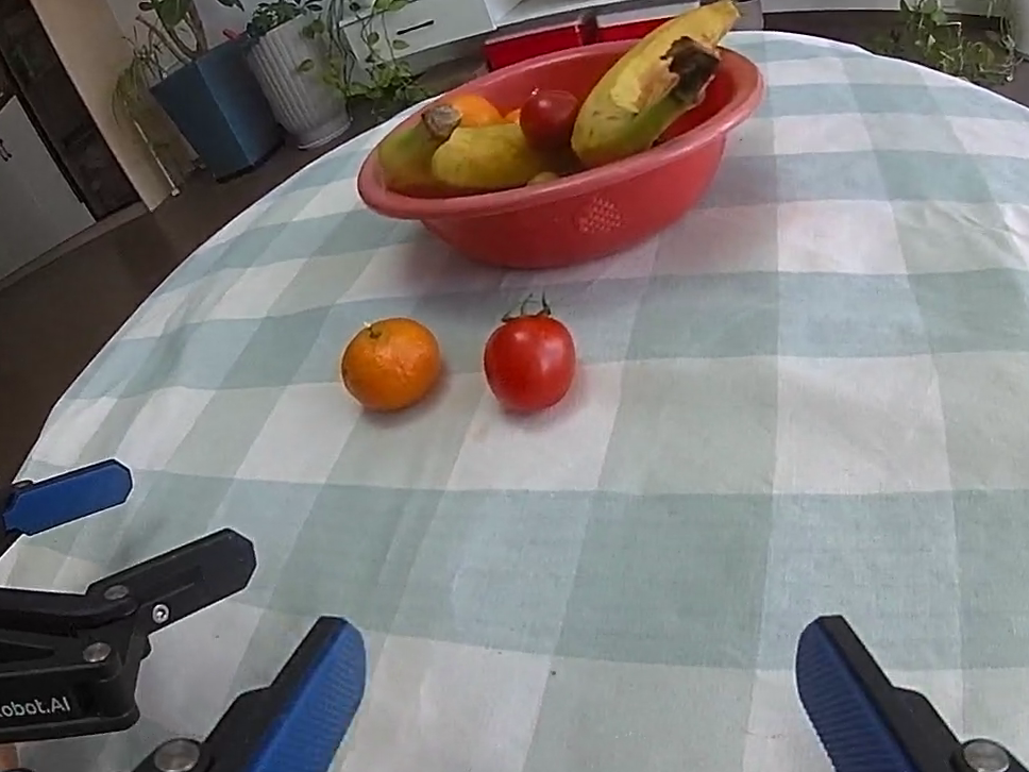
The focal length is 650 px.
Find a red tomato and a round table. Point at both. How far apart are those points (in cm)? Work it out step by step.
Red tomato: pixel (528, 359), depth ≈ 21.0 cm
Round table: pixel (948, 352), depth ≈ 19.4 cm
Offset in the image plane ≈ 14.2 cm
Depth offset = 21.0 - 19.4 = 1.6 cm
Total distance = √(offset in the image plane² + depth offset²) = √(14.2² + 1.6²) = 14.3 cm
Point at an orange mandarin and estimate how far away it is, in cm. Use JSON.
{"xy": [390, 363], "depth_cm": 23.2}
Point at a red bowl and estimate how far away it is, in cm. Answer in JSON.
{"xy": [576, 224], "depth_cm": 23.8}
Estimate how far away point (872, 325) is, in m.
0.211
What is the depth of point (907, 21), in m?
1.383
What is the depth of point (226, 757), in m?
0.069
